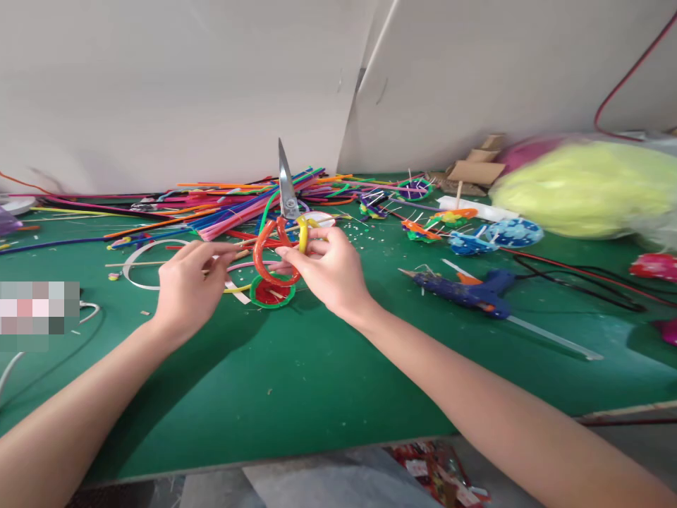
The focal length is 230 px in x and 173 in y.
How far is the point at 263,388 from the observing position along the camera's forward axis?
0.668 feet

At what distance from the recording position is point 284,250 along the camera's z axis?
24.1 cm

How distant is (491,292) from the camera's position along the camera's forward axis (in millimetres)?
344

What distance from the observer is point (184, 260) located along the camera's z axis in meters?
0.181

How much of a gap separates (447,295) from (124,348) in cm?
36.5

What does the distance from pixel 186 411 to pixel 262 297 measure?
155 mm

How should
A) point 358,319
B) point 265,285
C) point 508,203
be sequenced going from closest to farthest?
point 358,319, point 265,285, point 508,203

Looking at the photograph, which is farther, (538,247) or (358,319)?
(538,247)

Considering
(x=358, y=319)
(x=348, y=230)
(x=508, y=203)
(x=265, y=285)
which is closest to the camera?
(x=358, y=319)

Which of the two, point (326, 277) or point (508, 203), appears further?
point (508, 203)

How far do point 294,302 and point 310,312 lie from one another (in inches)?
1.01

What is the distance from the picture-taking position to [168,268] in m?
0.179

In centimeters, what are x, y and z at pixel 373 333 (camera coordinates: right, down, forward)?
(2.8, 9.1, 21.0)

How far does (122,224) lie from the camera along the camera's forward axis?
351 mm

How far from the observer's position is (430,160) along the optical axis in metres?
0.642

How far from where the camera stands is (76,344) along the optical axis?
18.9 cm

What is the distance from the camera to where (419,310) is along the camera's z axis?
321mm

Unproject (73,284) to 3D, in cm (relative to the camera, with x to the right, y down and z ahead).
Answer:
(-36.4, 5.6, 23.6)

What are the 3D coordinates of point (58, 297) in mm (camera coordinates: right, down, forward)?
(-388, 81, 231)

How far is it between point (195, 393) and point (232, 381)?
0.036 meters

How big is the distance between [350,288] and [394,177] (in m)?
0.660

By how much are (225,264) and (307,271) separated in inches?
3.62
